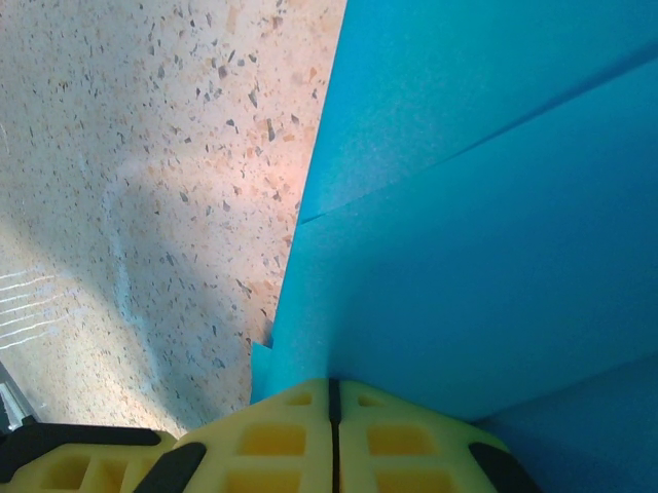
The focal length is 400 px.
In this picture, how far from the camera is the paper at pixel <495, 237>? (Unit: centimeters)
6.1 cm
I want the one farther from the camera, point <390, 335> or point <230, 207>.
Point <230, 207>
Is it point <90, 254> or point <205, 187> that's farther from the camera?
Point <90, 254>
Point <269, 91> — depth? (Unit: centimeters)
8.6 cm
What's the z-distance of point <431, 286> from the camera? (Unit: centimeters)
7.0 cm
Find the distance between point <206, 464> and the camera. (Unit: centimeters)
5.6 cm
